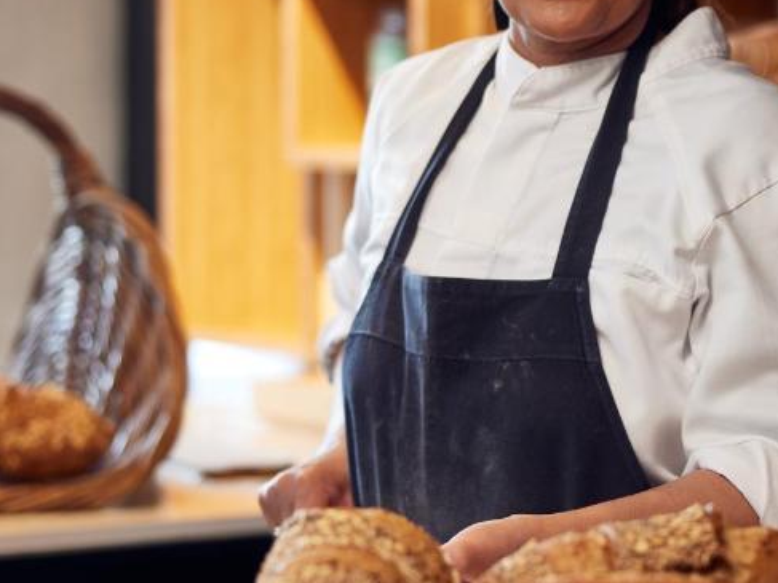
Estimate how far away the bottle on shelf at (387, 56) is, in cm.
386.1
